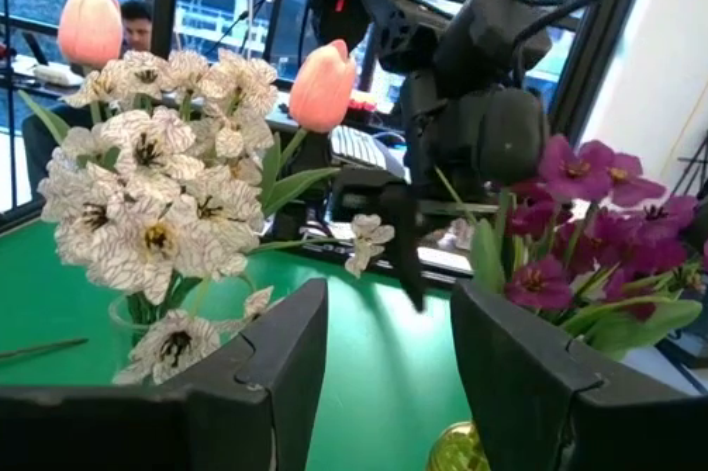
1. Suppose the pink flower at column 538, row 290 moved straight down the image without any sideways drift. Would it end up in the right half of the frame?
Yes.
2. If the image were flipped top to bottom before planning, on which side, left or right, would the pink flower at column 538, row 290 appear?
Right.
